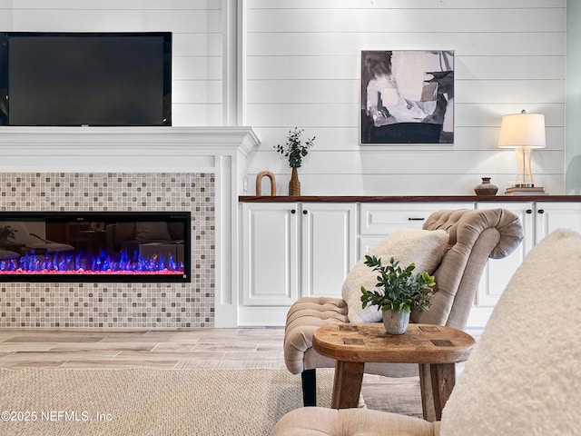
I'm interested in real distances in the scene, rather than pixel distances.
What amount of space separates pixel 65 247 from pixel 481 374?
348 cm

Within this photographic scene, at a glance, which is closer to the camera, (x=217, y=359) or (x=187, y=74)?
(x=217, y=359)

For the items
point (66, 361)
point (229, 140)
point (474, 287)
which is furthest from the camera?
point (229, 140)

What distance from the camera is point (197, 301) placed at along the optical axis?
353cm

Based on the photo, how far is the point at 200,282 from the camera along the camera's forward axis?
3.54 metres

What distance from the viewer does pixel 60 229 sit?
140 inches

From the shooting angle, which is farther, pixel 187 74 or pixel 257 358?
pixel 187 74

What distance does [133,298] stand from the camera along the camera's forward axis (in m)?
3.51

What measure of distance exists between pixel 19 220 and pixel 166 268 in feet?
3.70

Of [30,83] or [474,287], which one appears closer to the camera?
[474,287]

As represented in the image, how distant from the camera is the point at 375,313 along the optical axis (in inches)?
72.9

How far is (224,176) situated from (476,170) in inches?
82.6

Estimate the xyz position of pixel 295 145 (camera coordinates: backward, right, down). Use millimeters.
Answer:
(-3945, 41, -587)

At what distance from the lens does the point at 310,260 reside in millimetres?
3590

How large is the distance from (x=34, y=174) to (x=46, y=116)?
55 centimetres

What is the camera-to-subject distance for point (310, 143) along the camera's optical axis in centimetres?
404

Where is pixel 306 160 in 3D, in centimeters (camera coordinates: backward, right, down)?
(-405, 13, -48)

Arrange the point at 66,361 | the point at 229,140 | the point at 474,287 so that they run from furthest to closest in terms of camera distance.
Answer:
the point at 229,140 → the point at 66,361 → the point at 474,287

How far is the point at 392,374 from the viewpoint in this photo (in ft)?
5.69

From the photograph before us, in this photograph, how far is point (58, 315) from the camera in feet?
11.5

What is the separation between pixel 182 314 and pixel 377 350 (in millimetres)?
2436

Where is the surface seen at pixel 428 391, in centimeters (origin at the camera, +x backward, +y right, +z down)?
(-163, 47, 59)

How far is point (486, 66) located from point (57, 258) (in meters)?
3.73
